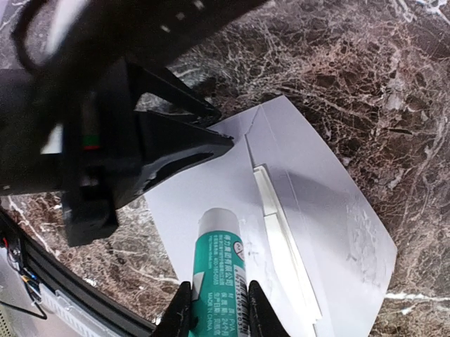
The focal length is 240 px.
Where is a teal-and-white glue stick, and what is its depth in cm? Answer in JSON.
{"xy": [219, 314], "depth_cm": 7.1}
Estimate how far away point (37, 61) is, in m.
0.24
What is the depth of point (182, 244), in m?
0.18
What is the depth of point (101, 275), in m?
0.23
